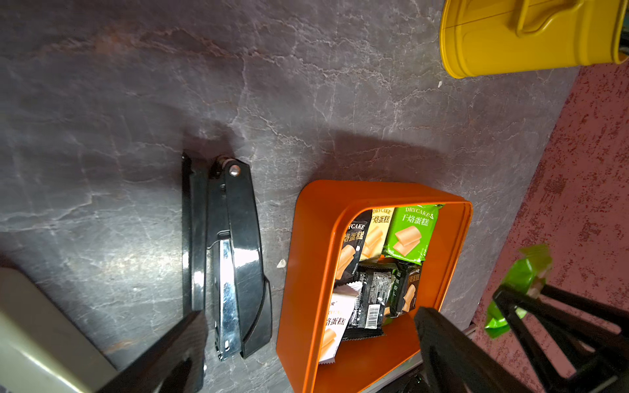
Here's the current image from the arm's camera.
How far is point x=234, y=367 beyond point x=80, y=132 as seen from the camera?
A) 20 centimeters
B) 4 centimeters
C) 9 centimeters
C)
How far is point x=234, y=367 to point x=286, y=379?
A) 79 centimeters
B) 17 centimeters
C) 8 centimeters
D) 36 centimeters
C)
How far is it from point x=162, y=115 over to point x=247, y=214?
A) 4 centimeters
B) 3 centimeters
C) 7 centimeters
C)
Determine whether point x=286, y=379 is located at a distance greater than 15 centimeters from the camera.
A) No
B) Yes
B)
